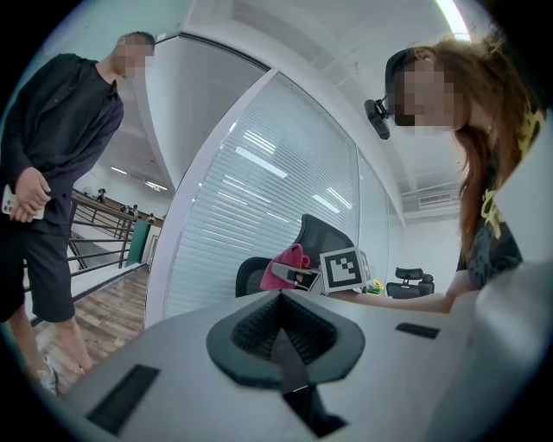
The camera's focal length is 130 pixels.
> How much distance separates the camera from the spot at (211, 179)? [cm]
approximately 42.0 cm
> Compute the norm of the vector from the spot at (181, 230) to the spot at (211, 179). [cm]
approximately 20.6 cm
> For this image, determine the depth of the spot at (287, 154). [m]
approximately 0.657 m
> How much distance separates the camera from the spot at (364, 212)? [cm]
approximately 106.8 cm
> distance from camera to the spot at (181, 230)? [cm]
approximately 33.4 cm
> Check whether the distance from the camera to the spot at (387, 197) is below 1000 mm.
no
